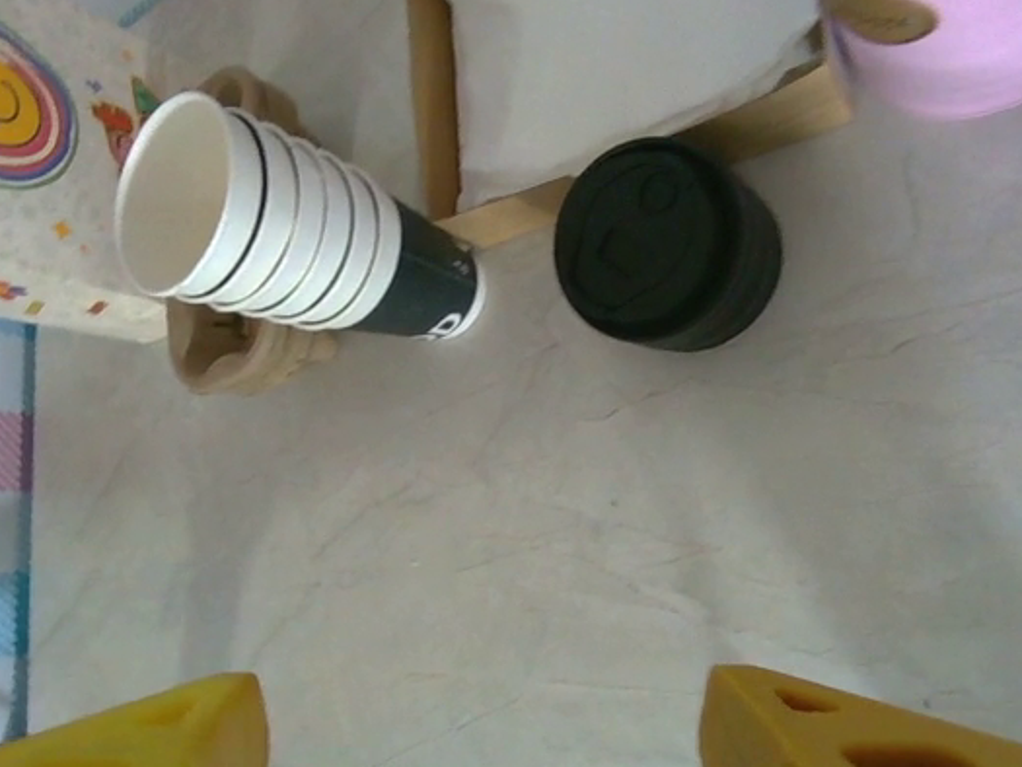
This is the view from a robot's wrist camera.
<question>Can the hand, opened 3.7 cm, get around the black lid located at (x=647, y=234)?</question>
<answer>No.</answer>
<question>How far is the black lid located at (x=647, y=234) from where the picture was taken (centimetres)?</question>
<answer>32.3 cm.</answer>
